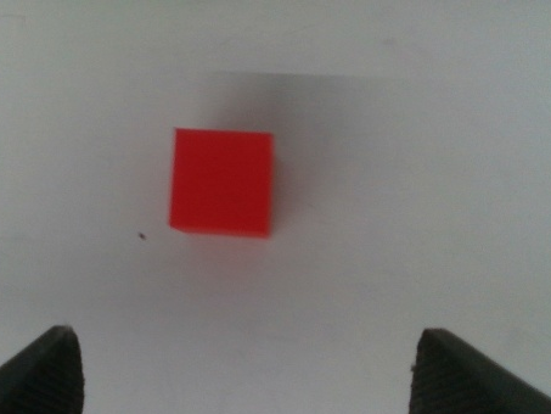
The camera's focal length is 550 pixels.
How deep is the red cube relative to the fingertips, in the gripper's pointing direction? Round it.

Roughly 0.17 m.

